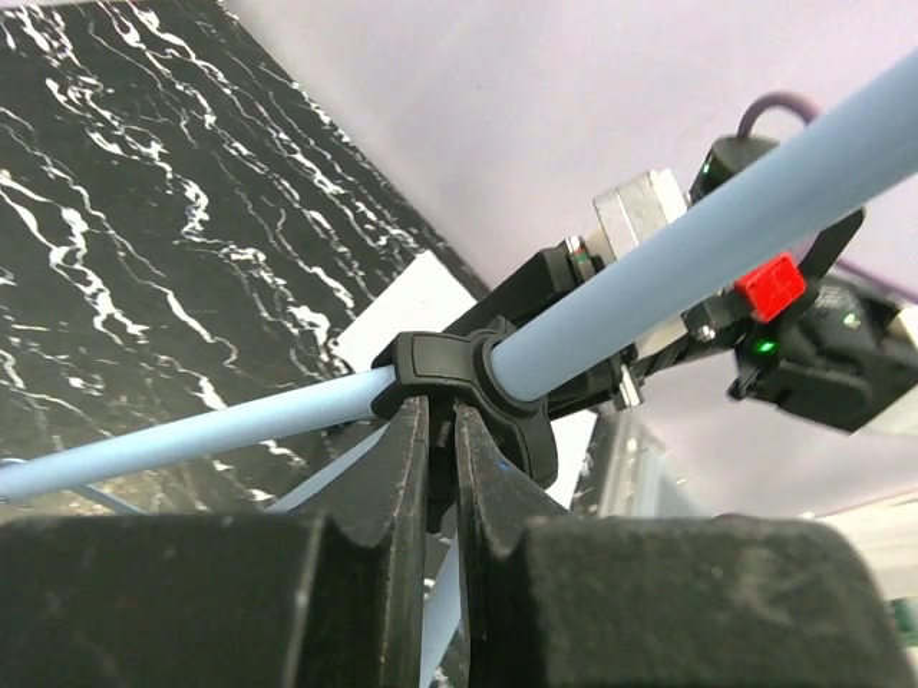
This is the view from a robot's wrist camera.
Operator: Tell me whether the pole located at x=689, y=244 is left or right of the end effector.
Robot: Right.
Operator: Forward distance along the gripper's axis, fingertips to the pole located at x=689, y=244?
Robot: 1.2 cm.
